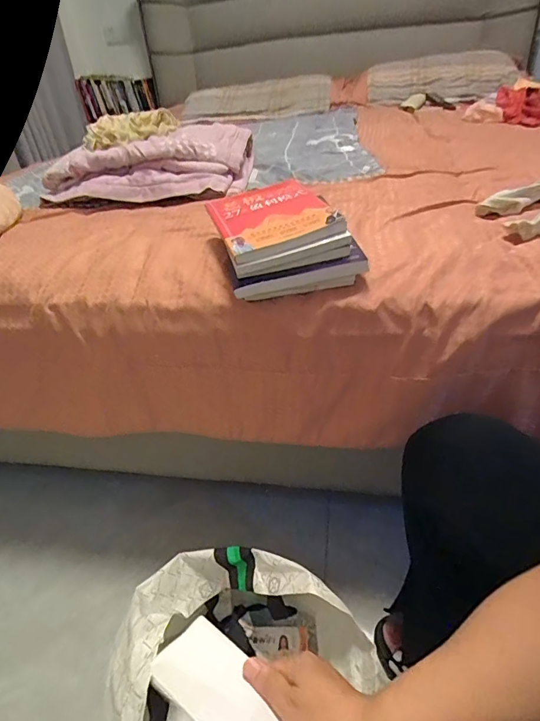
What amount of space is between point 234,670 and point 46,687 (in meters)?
0.47

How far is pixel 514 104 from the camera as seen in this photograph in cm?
129.8

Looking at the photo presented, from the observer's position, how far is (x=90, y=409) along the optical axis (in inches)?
27.05

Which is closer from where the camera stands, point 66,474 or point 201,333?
point 201,333

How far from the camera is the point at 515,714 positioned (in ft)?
0.90

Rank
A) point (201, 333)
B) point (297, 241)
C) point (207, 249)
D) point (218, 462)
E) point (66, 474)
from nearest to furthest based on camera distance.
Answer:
point (297, 241)
point (201, 333)
point (207, 249)
point (218, 462)
point (66, 474)

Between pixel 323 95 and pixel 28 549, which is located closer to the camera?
pixel 28 549

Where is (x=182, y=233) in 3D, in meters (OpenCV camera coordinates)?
(-0.149, -0.217, 0.707)

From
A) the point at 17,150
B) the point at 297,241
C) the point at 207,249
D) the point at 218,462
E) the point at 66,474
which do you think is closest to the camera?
the point at 297,241

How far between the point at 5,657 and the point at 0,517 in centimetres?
33.4

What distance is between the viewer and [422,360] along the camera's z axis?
525mm

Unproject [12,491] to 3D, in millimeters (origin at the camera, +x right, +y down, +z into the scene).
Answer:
(-607, 307, 977)

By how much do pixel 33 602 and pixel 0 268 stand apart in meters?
0.59

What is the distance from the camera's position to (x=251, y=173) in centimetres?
105.3

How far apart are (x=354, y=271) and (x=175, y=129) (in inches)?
30.80

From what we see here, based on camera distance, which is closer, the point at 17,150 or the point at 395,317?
the point at 395,317

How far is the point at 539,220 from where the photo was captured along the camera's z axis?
0.55 meters

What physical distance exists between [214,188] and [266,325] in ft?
1.53

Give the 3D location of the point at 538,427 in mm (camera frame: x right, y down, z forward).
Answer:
(361, 90, 558)

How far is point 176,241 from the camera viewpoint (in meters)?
0.68

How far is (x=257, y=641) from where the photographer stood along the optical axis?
63.7cm

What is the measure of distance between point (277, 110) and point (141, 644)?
2.42 m

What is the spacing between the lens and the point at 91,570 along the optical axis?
787 mm
